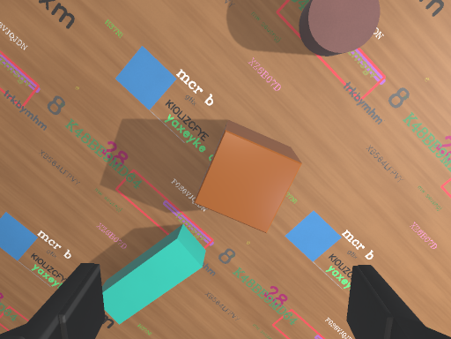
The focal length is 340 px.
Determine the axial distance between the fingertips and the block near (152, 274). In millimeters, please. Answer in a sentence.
The remaining forward travel before the fingers are even with the block near (152, 274) is 118 millimeters.
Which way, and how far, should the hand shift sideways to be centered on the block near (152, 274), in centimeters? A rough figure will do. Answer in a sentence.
Centering the tool tip on the block near (152, 274) calls for a sideways translation of 5 centimeters to the left.
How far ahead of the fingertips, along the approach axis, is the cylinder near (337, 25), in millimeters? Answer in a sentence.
To be level with the cylinder near (337, 25), the gripper must still advance 104 millimeters.
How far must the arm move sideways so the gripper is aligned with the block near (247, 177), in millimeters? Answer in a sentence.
Laterally, the block near (247, 177) lies away from the gripper tips by 13 millimeters to the right.
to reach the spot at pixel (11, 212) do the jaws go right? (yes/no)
No.
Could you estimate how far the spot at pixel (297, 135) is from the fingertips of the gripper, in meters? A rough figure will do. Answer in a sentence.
Right now, the spot at pixel (297, 135) is 0.15 meters from the gripper tips.
